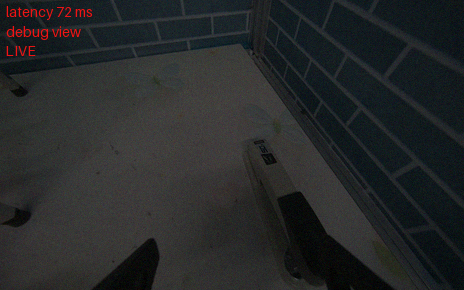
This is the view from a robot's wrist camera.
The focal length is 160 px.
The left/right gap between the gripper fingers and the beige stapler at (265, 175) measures three centimetres to the right.
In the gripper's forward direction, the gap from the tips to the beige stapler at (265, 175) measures eight centimetres.
